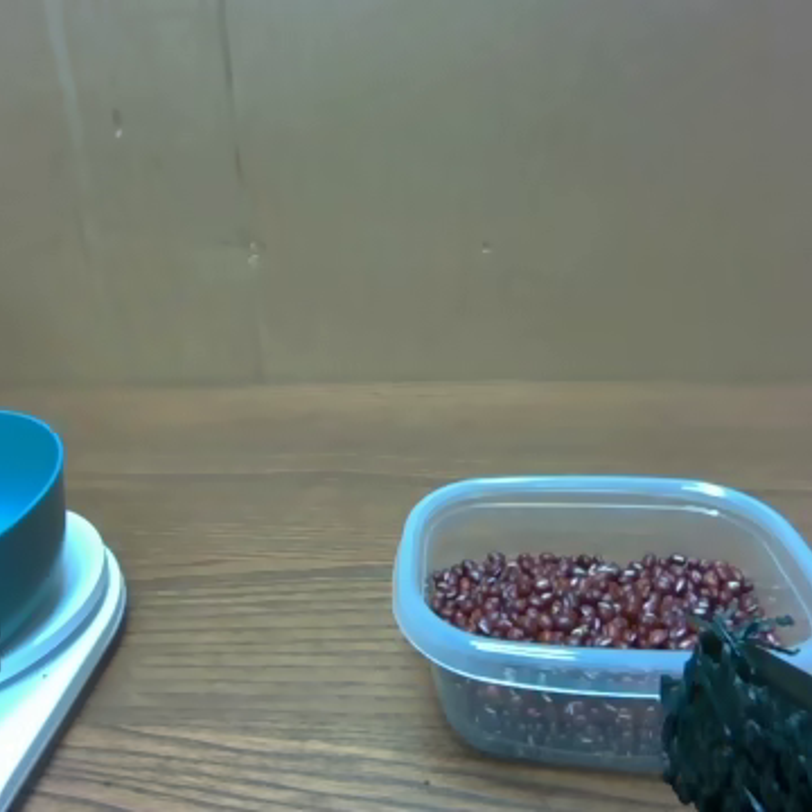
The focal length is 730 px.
### Which way should the tub at x=623, y=675 slide to get farther from the centre of the photo, left or right?
right

### Measuring the gap starting at the beans at x=598, y=596 and ending at the gripper, which direction would the ruler point, from the camera's view, right or left?
left

